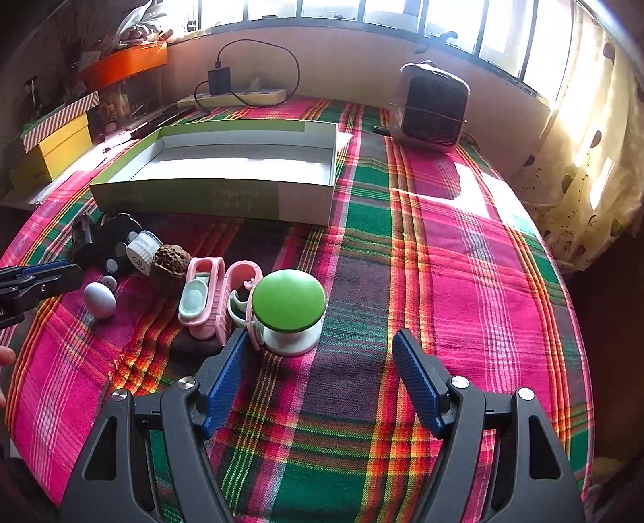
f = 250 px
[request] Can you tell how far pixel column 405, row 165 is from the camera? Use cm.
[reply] 27.9
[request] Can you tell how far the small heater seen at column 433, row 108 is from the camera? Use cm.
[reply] 27.0
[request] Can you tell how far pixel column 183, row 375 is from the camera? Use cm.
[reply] 10.8
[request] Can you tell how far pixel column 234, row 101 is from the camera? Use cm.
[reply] 41.9
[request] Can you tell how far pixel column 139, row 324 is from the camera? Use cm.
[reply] 12.0
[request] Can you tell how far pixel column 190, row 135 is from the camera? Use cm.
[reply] 26.1
